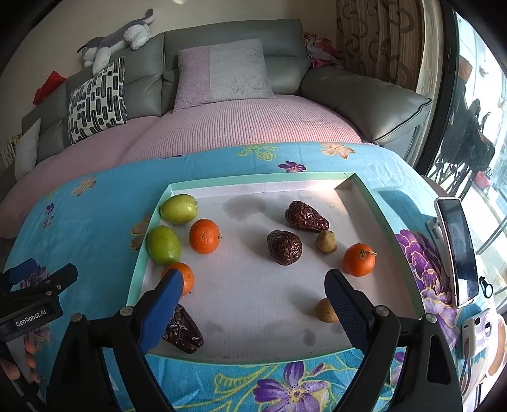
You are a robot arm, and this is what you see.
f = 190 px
Determine the distance from the dark fruit at pixel 300,215 to the tray at pixel 250,306. 0.114 m.
Would the dark fruit at pixel 300,215 make it through a 0.01 m-wide passage? No.
How far back from the lens is the large wrinkled dark red date at pixel 182,332? 0.140 m.
What depth would a depth sensor at the camera report for the small tan fruit at pixel 323,311? 0.149 m.
What distance separates the dark fruit at pixel 300,215 from the camera? 0.218 m.
